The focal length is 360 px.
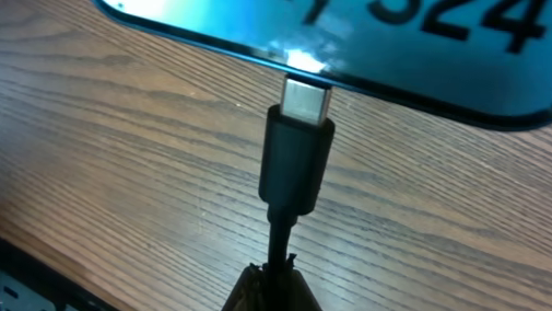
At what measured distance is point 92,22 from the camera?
244 mm

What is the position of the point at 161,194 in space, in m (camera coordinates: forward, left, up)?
(0.261, 0.084, -0.028)

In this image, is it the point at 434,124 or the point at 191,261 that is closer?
the point at 434,124

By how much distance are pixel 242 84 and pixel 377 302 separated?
167 millimetres

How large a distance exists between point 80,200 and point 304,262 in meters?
0.185

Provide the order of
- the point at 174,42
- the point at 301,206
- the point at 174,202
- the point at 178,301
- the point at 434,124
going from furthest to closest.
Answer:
the point at 178,301 → the point at 174,202 → the point at 174,42 → the point at 434,124 → the point at 301,206

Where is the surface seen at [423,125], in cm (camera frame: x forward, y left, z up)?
(19.8, -8.3, 1.7)

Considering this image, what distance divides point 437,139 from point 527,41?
16.5 centimetres

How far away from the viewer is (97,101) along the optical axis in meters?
0.258

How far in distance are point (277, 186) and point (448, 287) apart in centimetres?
18.5

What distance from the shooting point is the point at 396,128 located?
203mm

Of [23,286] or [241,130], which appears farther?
[23,286]

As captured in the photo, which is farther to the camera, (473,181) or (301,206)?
(473,181)

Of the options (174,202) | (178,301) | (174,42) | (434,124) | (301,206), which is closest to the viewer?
(301,206)

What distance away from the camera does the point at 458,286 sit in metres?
0.214

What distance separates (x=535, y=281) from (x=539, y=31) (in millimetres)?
215

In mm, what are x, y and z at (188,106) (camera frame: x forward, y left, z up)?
(238, 58, 32)

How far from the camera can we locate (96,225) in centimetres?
28.6

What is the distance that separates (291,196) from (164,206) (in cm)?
20.1

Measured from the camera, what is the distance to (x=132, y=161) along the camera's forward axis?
10.29 inches

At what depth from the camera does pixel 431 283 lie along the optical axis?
0.218 m

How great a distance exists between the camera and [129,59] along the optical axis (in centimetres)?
24.2

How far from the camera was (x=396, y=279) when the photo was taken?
0.735 ft
